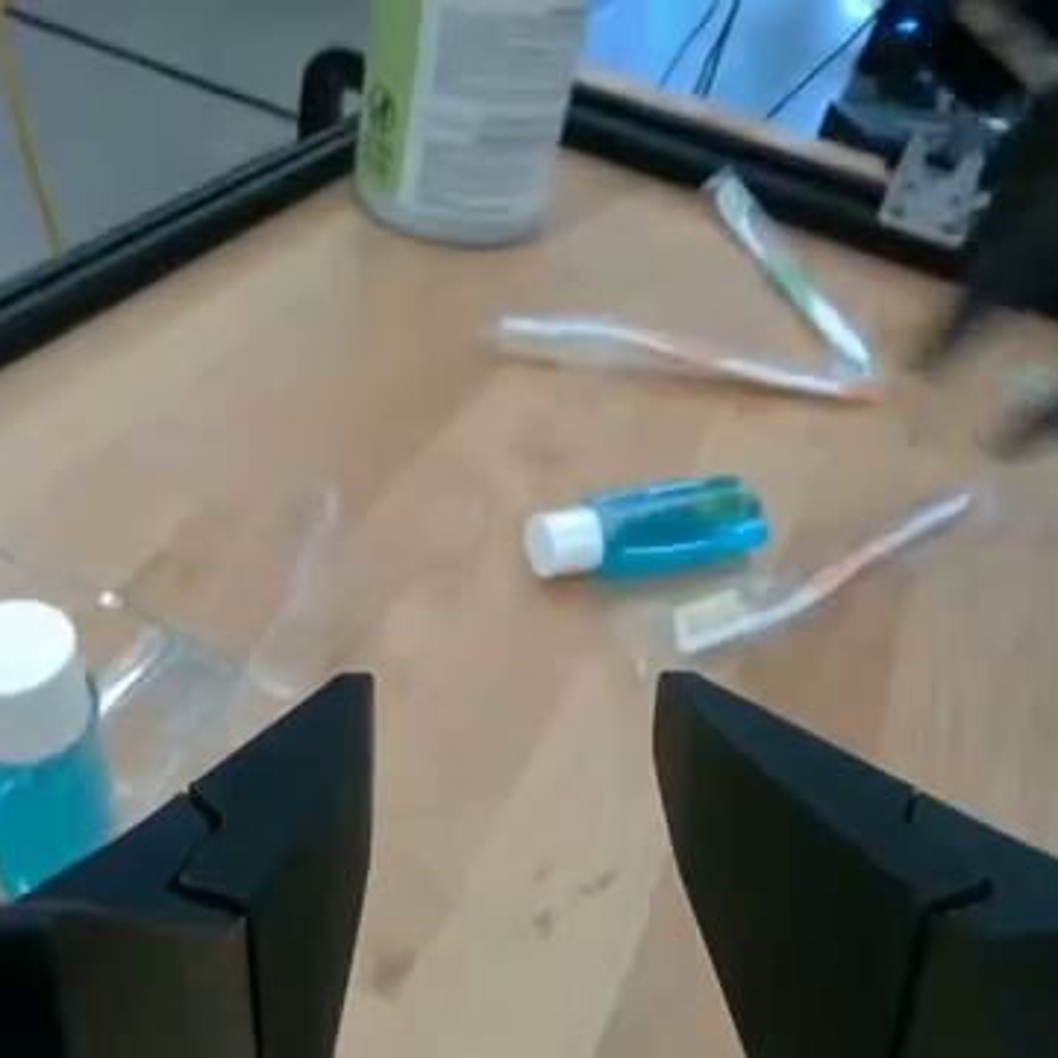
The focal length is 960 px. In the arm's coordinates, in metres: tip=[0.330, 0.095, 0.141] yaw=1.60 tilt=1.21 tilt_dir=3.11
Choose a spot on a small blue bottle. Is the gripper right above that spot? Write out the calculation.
Small blue bottle: pixel (27, 745)
Where the gripper would land: below the image
Offset right in the image ≈ -0.072 m
Offset up in the image ≈ 0.035 m
Image right, in the arm's axes = (cos(yaw), sin(yaw)) = (cos(1.60), sin(1.60)) = (-0.029, 1.000)
Image up, in the arm's axes = (-sin(yaw), cos(yaw)) = (-1.000, -0.029)
Move = offset right × image right + offset up × image up = -0.072 × (-0.029, 1.000) + 0.035 × (-1.000, -0.029) = (-0.033, -0.073) m
Goal = tip + move = (0.330, 0.095) + (-0.033, -0.073) = (0.297, 0.022) m
Length of the move = √((-0.033)² + (-0.073)²) = 0.080 m
Lined up (within 0.02 m)? 0.080 ≥ 0.02, so no
